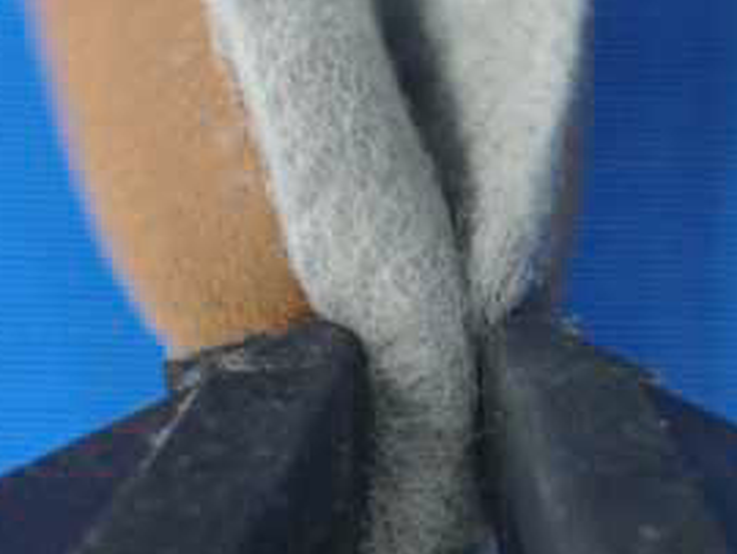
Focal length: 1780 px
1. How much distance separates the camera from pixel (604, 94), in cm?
18.8 centimeters
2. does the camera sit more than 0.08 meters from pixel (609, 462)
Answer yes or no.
yes
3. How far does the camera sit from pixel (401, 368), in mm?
145 millimeters
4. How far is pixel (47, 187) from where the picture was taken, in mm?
190 millimeters
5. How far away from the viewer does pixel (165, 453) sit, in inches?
4.0 inches
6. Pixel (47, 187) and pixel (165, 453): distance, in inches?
3.7 inches
